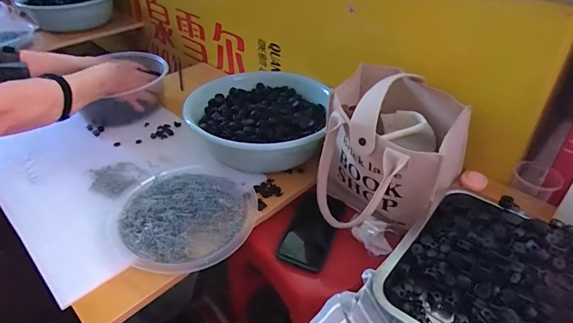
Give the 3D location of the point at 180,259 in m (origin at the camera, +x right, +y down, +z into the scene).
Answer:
(-0.153, 0.143, 0.564)

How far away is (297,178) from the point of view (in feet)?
2.383

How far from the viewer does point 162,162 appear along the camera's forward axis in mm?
768

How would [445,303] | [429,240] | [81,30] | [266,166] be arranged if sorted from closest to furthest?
[445,303], [429,240], [266,166], [81,30]

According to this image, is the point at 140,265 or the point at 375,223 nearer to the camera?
the point at 140,265

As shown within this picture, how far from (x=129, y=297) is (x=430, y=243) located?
0.409m

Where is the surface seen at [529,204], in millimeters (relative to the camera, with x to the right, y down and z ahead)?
(367, 65, 587)

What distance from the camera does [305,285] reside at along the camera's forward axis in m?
0.607

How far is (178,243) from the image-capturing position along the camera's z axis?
582mm

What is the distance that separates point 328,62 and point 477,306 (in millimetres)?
863

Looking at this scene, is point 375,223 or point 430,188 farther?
point 375,223

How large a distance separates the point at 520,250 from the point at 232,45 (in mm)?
805

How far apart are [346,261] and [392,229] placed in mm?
88

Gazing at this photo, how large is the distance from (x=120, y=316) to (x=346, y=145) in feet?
1.326

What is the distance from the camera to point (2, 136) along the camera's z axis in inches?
25.05

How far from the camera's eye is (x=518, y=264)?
0.456 metres

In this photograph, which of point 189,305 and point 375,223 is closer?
point 375,223

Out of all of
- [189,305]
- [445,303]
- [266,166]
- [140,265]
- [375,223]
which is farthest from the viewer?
[189,305]

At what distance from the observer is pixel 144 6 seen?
3.909ft

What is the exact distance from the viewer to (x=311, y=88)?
33.25 inches

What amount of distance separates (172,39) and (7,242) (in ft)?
2.576

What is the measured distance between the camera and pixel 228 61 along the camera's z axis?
104.7 centimetres

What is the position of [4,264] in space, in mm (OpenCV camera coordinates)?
(-477, 174, 658)
